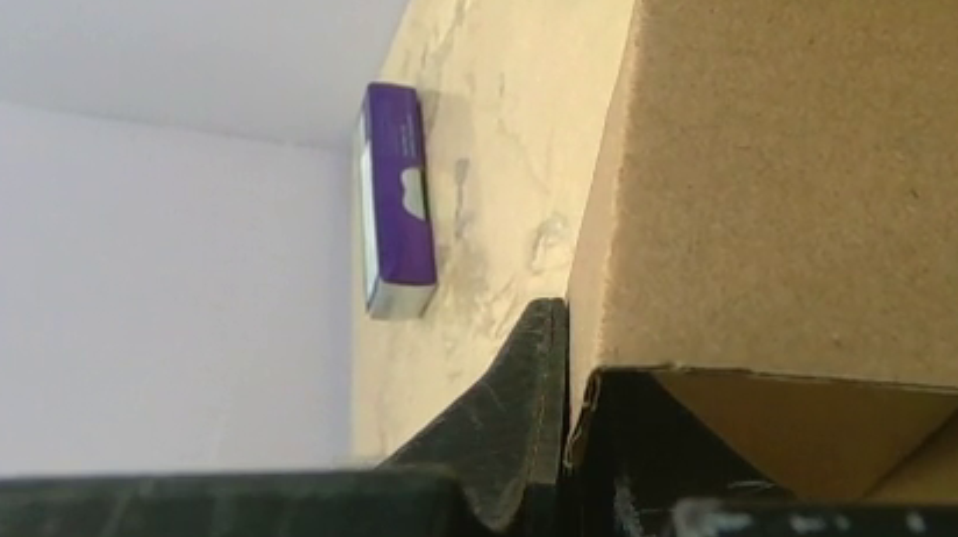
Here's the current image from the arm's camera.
From the lens, the plain brown cardboard paper box near (868, 189) is about 9 cm away.
A gripper closing on the purple box near (391, 140) needs an opening of about 5 cm.
From the lens, the purple box near (391, 140) is about 69 cm away.
